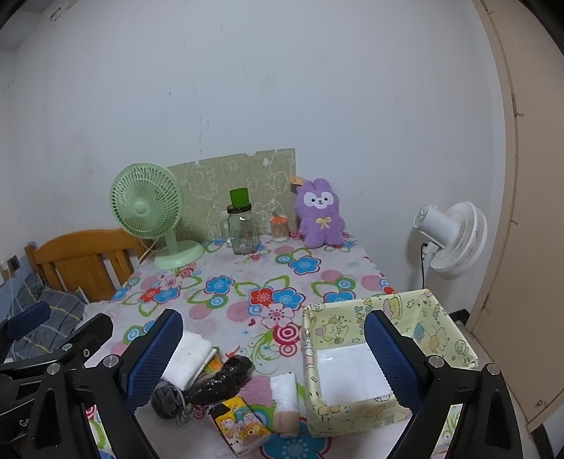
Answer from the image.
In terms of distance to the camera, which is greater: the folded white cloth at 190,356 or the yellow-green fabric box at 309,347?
Farther: the folded white cloth

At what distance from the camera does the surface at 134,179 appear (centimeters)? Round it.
50 cm from the camera.

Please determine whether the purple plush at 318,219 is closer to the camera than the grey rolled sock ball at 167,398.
no

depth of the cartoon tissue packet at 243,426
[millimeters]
It's roughly 198 mm from the lens.

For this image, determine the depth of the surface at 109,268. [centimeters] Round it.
It's about 82 cm away.

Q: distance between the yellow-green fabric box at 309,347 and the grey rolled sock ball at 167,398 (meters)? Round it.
I'd say 0.21 m.

